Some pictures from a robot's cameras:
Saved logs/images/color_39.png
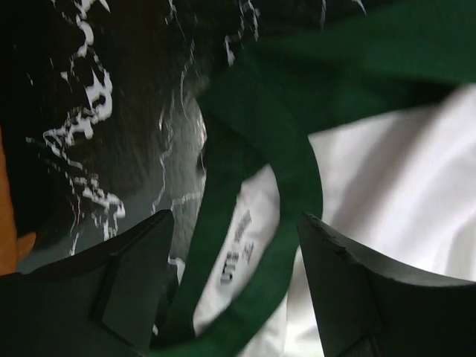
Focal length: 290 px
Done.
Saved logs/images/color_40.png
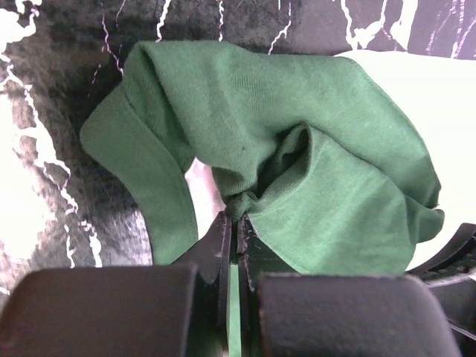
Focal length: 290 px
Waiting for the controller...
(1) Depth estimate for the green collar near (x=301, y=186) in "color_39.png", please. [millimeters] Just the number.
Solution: 169
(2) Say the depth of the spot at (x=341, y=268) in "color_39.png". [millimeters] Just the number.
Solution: 90
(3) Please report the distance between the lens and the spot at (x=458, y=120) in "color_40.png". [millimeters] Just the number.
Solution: 230
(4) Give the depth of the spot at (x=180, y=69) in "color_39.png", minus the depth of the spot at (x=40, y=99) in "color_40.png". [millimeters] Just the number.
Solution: 53
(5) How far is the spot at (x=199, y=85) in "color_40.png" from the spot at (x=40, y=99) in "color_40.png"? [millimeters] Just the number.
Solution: 57
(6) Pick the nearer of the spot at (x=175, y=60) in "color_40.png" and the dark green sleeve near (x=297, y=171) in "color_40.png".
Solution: spot at (x=175, y=60) in "color_40.png"
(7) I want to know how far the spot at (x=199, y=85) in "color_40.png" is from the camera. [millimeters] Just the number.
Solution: 111
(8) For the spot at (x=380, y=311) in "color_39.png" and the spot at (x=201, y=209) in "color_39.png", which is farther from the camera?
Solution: spot at (x=201, y=209) in "color_39.png"
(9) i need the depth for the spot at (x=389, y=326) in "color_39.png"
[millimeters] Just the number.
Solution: 62
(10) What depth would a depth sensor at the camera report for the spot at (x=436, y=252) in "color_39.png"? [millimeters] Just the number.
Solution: 179
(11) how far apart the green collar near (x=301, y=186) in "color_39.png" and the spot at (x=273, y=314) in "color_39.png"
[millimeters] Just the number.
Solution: 87
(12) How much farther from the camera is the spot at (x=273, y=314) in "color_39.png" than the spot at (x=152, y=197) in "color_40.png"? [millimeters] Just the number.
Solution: 52
